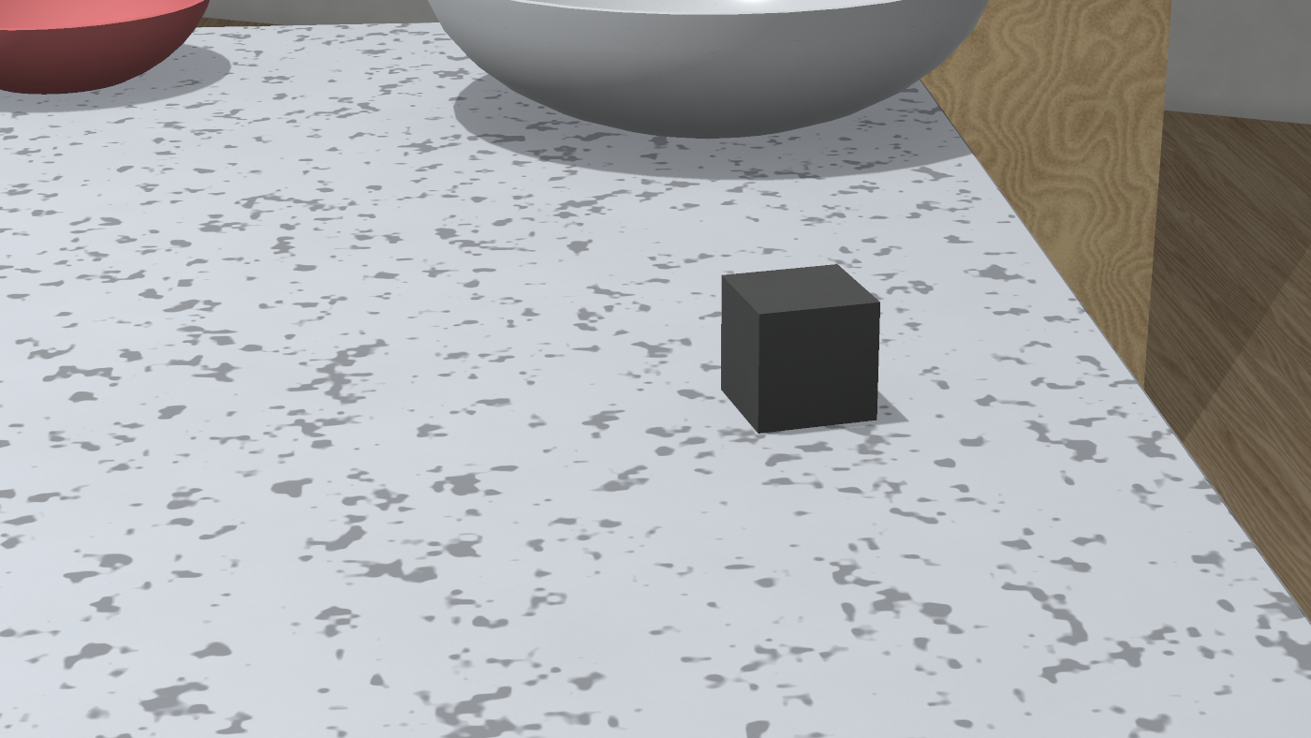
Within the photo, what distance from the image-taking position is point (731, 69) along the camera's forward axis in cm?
68.6

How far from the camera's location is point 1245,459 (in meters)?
2.71

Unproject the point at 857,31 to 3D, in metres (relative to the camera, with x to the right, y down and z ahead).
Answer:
(0.060, -0.100, 0.689)

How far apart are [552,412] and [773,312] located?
0.188 feet

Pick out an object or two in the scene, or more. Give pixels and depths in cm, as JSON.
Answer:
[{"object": "bowl", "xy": [708, 57], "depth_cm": 68.3}]

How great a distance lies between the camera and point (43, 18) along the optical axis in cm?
85.8

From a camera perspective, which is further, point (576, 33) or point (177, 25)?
point (177, 25)

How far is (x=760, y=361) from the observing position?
50.6 centimetres

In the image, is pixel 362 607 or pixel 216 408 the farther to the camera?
pixel 216 408

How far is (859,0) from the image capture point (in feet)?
2.71

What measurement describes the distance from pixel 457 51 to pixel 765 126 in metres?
0.18

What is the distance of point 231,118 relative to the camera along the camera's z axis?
771 mm

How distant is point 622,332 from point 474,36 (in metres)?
0.18

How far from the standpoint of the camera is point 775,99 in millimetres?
701

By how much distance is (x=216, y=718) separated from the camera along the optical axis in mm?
395

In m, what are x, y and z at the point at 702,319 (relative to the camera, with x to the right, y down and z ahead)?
(0.012, -0.012, 0.582)

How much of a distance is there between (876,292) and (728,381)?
3.30 inches

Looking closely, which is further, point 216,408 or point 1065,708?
point 216,408
